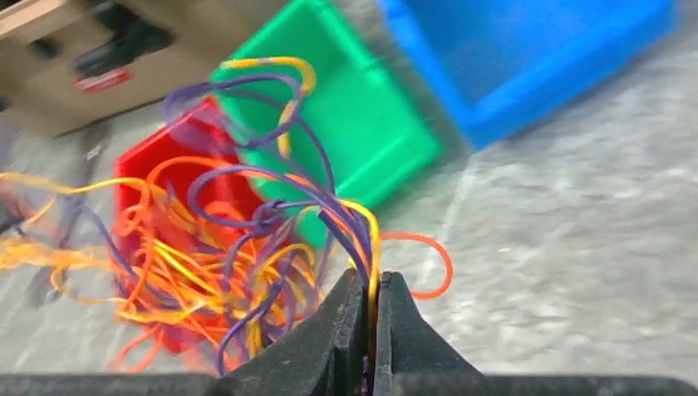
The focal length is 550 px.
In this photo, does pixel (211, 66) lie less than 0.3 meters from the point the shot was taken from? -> no
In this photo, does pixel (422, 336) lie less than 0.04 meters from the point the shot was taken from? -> no
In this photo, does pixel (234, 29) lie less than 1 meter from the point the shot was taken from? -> yes
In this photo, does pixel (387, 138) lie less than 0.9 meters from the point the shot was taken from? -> yes
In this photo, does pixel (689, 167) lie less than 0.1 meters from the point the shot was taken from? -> no
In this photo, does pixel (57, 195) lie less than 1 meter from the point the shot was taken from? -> yes
